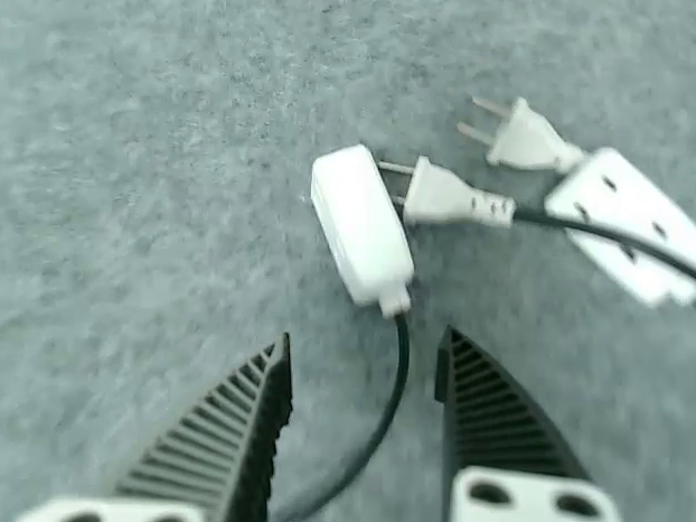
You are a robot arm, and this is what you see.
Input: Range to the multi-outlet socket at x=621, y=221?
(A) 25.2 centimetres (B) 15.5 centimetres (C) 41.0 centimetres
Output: (B)
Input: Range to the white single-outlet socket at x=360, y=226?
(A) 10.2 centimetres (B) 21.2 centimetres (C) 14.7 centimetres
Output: (C)
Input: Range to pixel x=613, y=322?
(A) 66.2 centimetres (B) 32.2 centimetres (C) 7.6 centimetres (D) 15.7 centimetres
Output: (D)
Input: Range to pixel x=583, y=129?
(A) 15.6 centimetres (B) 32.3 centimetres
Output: (A)
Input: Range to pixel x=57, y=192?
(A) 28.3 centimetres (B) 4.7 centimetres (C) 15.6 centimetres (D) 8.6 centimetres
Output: (C)
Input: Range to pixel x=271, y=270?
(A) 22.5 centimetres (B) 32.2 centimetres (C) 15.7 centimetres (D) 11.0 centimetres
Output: (C)
